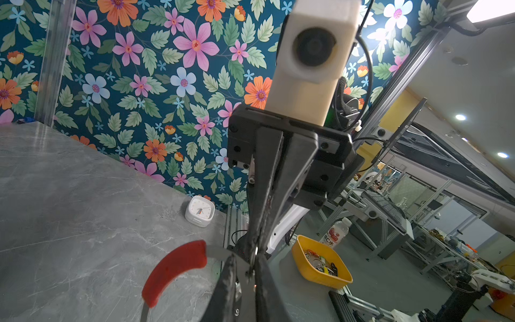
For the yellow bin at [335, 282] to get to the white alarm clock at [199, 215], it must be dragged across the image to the left.
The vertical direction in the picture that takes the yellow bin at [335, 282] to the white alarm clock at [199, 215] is up.
